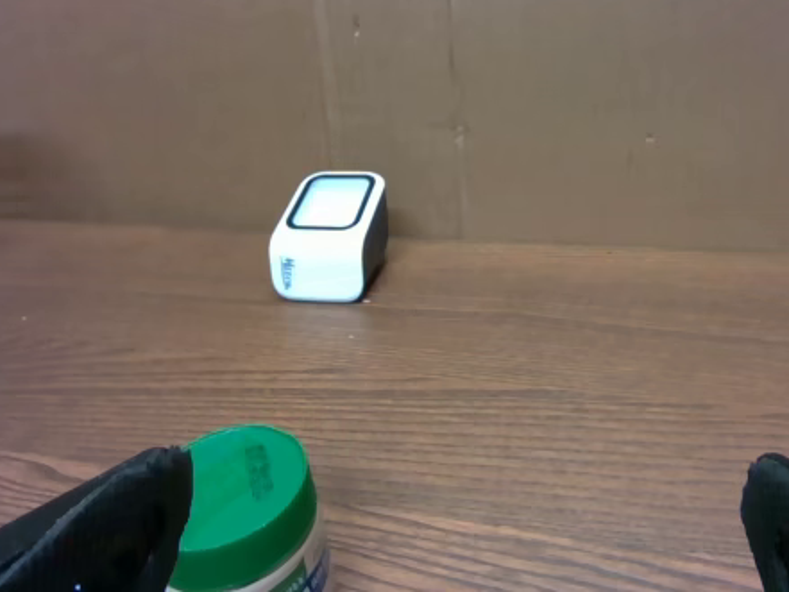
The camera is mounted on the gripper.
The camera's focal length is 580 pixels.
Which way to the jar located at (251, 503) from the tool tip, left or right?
left
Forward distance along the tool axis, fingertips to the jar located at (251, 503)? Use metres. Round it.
0.09
